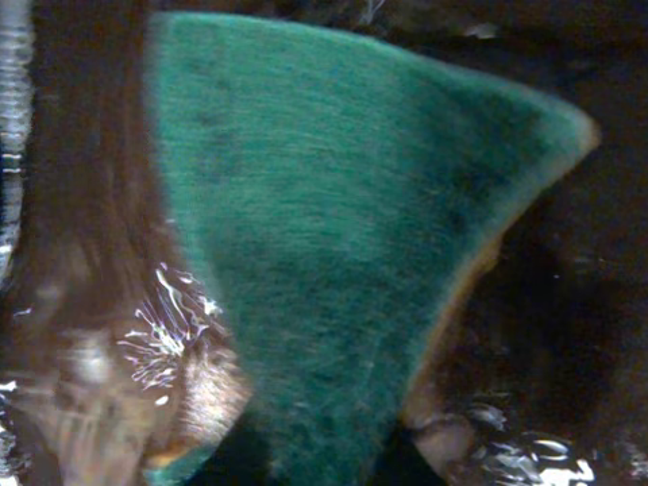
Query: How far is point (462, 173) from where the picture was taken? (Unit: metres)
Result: 0.09 metres
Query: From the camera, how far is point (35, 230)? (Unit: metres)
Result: 0.10 metres
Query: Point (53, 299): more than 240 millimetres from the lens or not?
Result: nope
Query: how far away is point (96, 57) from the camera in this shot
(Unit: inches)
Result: 4 inches
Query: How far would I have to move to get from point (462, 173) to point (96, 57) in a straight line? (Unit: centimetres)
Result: 9 centimetres
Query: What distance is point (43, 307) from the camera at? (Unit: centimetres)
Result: 11 centimetres
